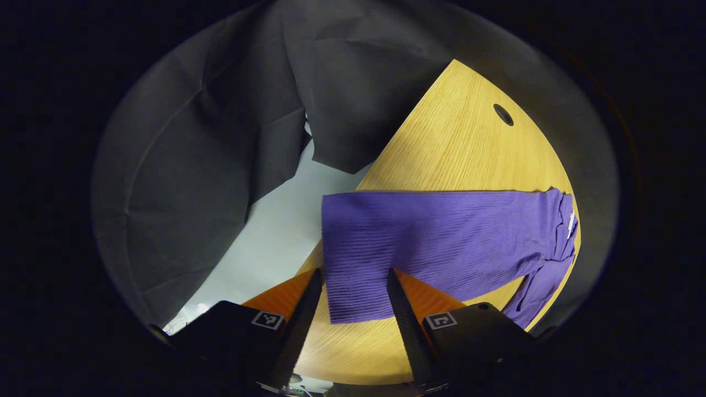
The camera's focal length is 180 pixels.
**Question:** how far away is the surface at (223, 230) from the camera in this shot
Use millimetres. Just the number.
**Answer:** 739

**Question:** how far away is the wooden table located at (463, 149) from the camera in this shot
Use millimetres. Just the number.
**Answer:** 184

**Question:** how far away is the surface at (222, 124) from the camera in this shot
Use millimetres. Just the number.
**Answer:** 379

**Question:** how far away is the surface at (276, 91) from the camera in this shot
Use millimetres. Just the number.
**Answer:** 449

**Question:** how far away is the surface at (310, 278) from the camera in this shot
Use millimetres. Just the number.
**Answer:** 119

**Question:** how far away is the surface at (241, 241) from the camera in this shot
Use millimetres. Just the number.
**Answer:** 974

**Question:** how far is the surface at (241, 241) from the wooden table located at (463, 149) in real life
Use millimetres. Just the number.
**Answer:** 1216

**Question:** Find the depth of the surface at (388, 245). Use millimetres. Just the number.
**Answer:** 151

